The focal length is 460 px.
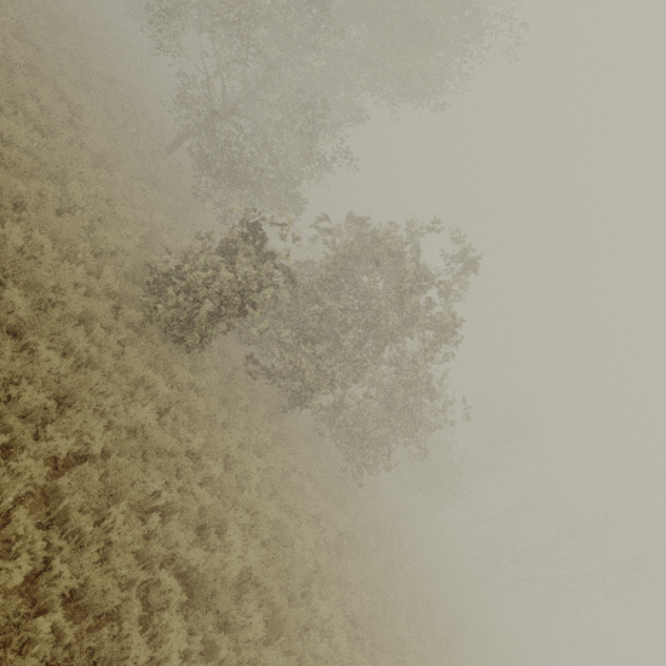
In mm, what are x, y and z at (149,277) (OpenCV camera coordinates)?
(-4479, -1314, 10808)

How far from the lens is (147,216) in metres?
14.3

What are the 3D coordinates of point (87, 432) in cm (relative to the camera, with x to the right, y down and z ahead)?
(-378, 154, 655)

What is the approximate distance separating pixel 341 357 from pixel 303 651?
722cm

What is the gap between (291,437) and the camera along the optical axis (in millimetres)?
14258

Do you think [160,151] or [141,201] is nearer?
[141,201]

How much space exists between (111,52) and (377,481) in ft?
87.9

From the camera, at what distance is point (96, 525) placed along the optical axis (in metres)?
5.59

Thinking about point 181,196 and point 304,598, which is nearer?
point 304,598

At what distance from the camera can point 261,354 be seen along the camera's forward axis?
58.0ft

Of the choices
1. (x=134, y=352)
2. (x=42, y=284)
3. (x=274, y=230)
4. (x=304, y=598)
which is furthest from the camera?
(x=274, y=230)

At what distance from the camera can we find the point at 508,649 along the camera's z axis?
97.9 feet

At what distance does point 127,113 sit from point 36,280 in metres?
16.6

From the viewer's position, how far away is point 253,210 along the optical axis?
441 inches

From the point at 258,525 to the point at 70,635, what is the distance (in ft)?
17.0

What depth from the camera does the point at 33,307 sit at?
22.8ft

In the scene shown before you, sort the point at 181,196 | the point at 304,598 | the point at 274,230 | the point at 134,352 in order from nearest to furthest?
1. the point at 134,352
2. the point at 304,598
3. the point at 181,196
4. the point at 274,230

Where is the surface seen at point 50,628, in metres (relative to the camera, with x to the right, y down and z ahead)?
(-3.09, 3.23, 4.44)

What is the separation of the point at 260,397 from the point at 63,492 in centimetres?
957

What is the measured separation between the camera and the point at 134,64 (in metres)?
31.3

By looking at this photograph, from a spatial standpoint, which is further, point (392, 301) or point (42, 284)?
point (392, 301)

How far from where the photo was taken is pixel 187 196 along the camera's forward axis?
21451 mm

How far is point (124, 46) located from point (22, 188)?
1212 inches
